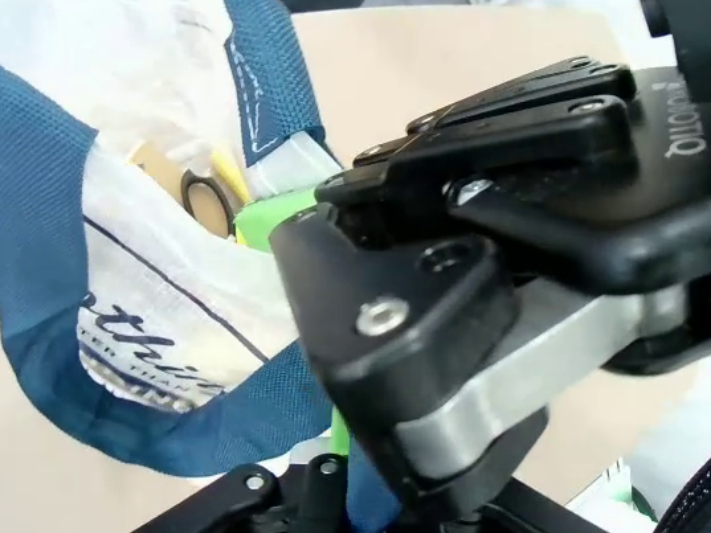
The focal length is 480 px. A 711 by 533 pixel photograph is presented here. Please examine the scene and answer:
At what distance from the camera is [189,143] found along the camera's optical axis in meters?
0.360

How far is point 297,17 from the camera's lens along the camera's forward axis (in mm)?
403

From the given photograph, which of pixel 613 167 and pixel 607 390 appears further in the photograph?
pixel 607 390

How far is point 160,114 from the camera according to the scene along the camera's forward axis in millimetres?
344

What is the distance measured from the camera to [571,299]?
2.25 inches

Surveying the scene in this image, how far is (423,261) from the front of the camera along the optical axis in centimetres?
6.5

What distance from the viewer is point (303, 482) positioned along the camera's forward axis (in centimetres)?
9.7

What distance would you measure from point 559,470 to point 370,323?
1.790ft

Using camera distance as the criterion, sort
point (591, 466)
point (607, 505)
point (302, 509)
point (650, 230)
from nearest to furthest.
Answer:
point (650, 230), point (302, 509), point (591, 466), point (607, 505)

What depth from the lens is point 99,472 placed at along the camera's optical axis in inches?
12.51

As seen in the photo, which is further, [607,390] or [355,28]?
[607,390]

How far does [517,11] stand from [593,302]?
1.891 ft

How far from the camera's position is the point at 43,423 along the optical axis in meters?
0.304

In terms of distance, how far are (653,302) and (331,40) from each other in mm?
423

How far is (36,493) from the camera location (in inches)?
11.58

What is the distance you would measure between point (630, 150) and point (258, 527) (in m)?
0.102

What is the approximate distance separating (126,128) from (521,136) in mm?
346

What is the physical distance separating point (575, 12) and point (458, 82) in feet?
0.880

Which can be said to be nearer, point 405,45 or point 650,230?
point 650,230

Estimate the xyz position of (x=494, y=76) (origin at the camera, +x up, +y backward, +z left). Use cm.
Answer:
(20.9, -48.3, -15.1)

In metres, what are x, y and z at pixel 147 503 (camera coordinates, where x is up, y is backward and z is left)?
(-0.190, -0.330, 0.169)

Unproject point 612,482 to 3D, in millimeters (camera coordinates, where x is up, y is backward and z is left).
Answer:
(-379, -698, -446)

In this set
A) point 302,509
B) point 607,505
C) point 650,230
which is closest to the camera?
point 650,230
